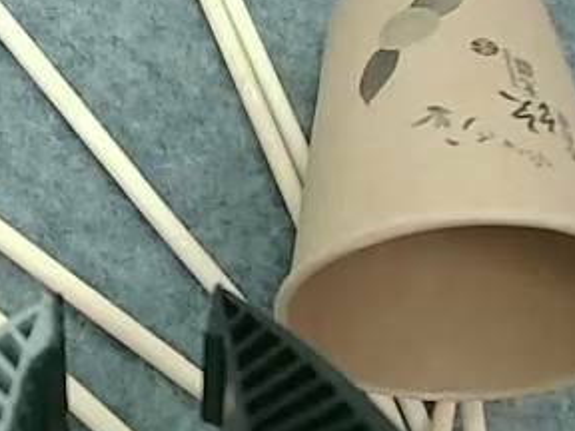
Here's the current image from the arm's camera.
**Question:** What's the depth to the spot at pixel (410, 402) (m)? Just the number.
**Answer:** 0.23

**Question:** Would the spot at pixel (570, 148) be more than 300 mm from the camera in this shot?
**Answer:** Nope.

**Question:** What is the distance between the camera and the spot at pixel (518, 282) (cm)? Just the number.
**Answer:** 21

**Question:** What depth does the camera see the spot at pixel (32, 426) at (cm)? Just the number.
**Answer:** 10

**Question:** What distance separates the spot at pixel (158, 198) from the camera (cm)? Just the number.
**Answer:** 21

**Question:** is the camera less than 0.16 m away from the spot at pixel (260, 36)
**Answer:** Nope.

